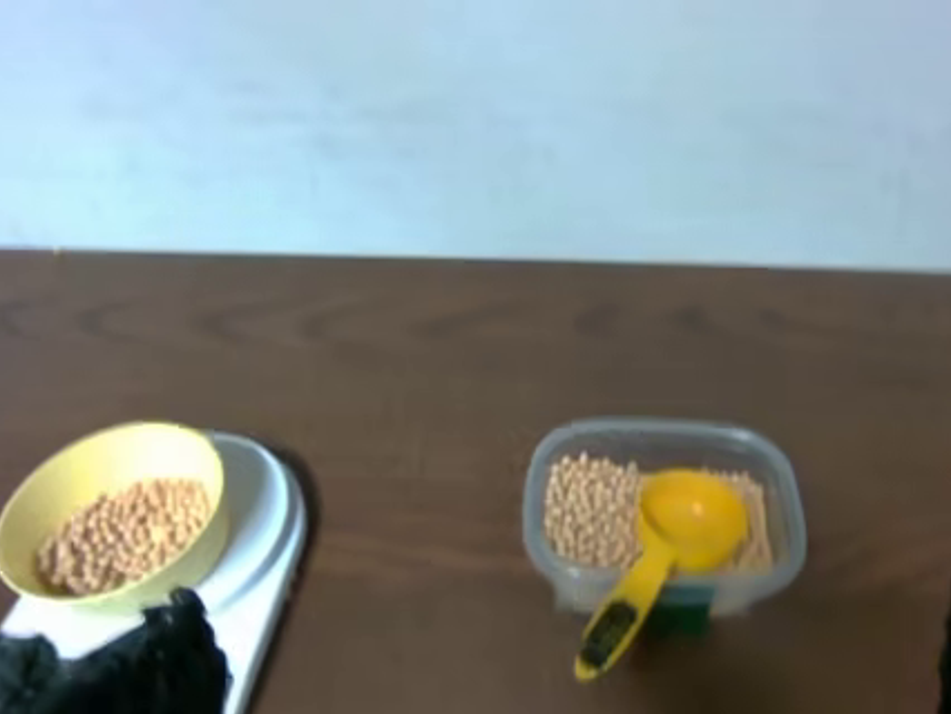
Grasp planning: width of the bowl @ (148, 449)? 12.3 cm
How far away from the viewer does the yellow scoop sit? 42.1 cm
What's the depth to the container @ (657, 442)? 46.5 cm
